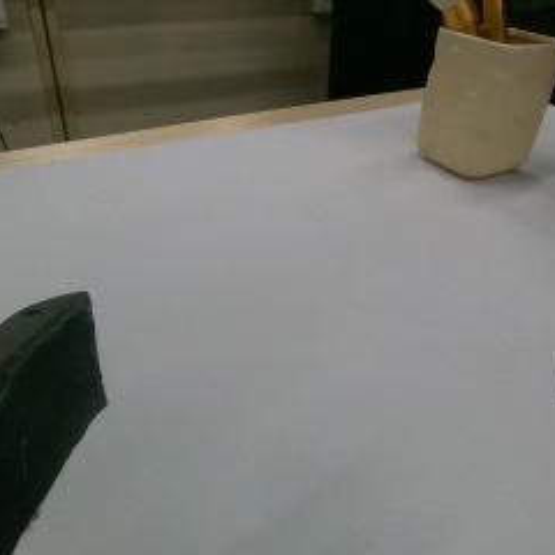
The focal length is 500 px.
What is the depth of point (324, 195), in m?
0.39
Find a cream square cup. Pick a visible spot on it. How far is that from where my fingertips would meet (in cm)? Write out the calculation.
Where the fingertips would meet: at (328, 306), depth ≈ 11.2 cm
Cream square cup: at (491, 77), depth ≈ 37.5 cm
Ahead = object depth - fingertip depth = 37.5 - 11.2 = 26.3 cm
Right of the fingertips ≈ 14.8 cm
Down from the fingertips ≈ -15.7 cm
Total distance = √(ahead² + right² + down²) = √(26.3² + 14.8² + (-15.7)²) = 34.0 cm
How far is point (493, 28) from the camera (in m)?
0.39
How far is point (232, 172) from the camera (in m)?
0.41
